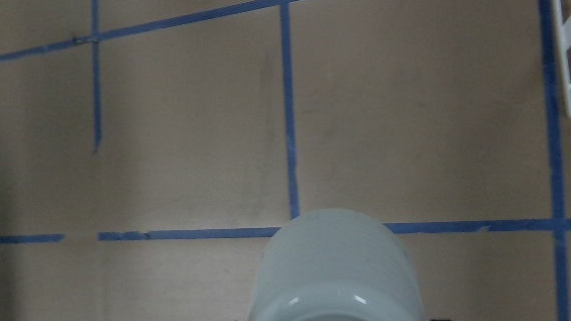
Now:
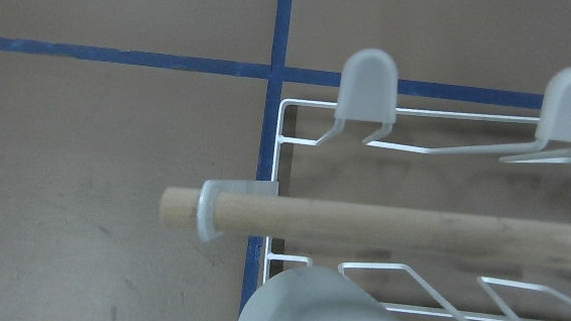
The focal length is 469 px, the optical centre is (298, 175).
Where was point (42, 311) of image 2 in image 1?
[385, 175]
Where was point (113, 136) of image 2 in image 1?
[413, 33]
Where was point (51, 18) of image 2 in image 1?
out of view
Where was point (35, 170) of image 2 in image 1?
[358, 74]
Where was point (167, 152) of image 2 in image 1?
[460, 33]
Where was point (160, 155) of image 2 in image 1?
[455, 37]
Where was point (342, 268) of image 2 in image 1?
out of view
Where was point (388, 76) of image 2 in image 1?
out of view
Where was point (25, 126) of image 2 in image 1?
[344, 45]
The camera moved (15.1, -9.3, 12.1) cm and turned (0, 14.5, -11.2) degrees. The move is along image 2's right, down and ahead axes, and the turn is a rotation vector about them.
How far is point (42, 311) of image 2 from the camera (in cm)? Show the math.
Match in image 1: (385, 175)
Lens distortion: small
Without the rotation = (385, 175) rotated by (0, -14.5, 11.2) degrees = (264, 180)
Disparity in x = 264 − 42 = 222 px
Pixels from centre = 264 − 298 = -34 px
Depth = (focal length × move right − pixels from centre × move ahead) ÷ disparity = (469 × 15.1 − (-34) × 12.1) ÷ 222 = (7081.9 − (-411.4)) ÷ 222 = 7493.3 ÷ 222 = 33.8 cm
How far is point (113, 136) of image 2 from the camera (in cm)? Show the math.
Match in image 1: (413, 33)
Lens distortion: small
Without the rotation = (413, 33) rotated by (0, -14.5, 11.2) degrees = (317, 51)
Disparity in x = 317 − 113 = 204 px
Pixels from centre = 317 − 298 = 19 px
Depth = (focal length × move right − pixels from centre × move ahead) ÷ disparity = (469 × 15.1 − 19 × 12.1) ÷ 204 = (7081.9 − 229.9) ÷ 204 = 6852 ÷ 204 = 33.6 cm
